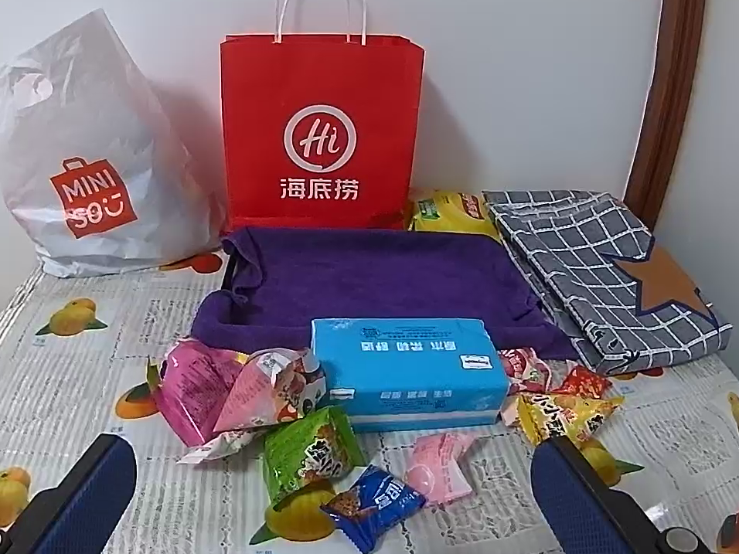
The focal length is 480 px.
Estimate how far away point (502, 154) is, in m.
0.686
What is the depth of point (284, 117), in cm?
51.6
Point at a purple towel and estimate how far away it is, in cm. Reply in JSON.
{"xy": [294, 277], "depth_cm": 56.1}
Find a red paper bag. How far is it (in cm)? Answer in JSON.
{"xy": [319, 113], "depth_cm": 51.5}
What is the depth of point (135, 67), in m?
0.458
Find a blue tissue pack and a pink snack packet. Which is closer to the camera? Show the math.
Blue tissue pack: pixel (392, 372), depth: about 35.8 cm
Pink snack packet: pixel (435, 476), depth: about 31.9 cm
Depths: 31.9 < 35.8
Closer: pink snack packet
